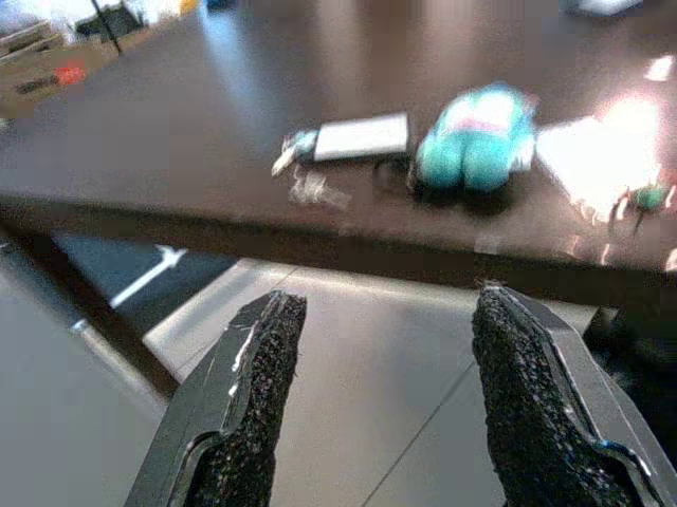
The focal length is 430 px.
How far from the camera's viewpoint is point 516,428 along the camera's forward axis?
7.8 centimetres

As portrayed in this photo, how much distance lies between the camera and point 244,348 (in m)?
0.082

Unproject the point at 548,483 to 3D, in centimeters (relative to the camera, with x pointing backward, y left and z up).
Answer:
(-7.0, -3.4, -3.8)

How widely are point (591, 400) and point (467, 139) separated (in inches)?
9.04

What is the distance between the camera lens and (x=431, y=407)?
0.875m

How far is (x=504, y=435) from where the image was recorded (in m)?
0.083

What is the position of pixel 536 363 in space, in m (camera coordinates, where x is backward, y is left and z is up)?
(-0.078, -0.035, -0.020)

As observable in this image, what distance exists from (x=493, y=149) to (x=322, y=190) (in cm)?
13.2

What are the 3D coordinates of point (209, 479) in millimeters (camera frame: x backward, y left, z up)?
(-63, 19, -33)

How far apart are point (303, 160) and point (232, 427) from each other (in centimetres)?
31.8

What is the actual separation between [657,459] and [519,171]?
26.3 centimetres

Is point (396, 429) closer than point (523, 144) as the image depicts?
No

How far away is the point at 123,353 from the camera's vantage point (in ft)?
2.386

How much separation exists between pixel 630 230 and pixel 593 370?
0.218 metres

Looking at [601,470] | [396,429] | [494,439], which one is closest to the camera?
[601,470]

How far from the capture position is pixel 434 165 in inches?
11.05

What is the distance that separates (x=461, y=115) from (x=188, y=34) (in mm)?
716

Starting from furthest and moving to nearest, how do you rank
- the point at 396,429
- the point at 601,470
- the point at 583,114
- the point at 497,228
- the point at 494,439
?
the point at 396,429 → the point at 583,114 → the point at 497,228 → the point at 494,439 → the point at 601,470

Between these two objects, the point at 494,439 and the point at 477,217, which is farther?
the point at 477,217

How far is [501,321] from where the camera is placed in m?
0.092

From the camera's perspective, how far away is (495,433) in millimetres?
87

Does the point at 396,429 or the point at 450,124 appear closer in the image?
the point at 450,124

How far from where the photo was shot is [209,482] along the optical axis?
0.063m
